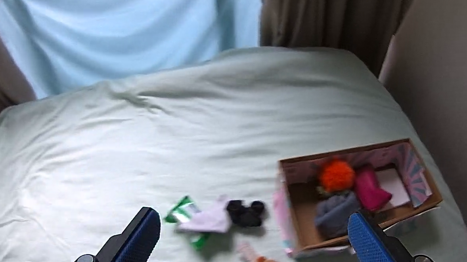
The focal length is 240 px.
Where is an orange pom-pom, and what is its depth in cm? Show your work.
Position in the image: (337, 173)
Opposite edges: (332, 160), (340, 191)
Size in pixels = sqrt((340 - 332)**2 + (191 - 160)**2) = 32 px
True size ~ 6.1 cm
Distance = focal length * true size / size in pixels = 240 * 6.1 / 32 = 45.8 cm
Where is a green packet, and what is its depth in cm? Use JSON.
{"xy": [185, 207], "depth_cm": 45.9}
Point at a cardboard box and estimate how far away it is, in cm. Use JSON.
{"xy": [297, 198], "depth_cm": 49.4}
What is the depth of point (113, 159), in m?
0.558
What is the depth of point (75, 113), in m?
0.656
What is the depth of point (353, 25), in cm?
83.4
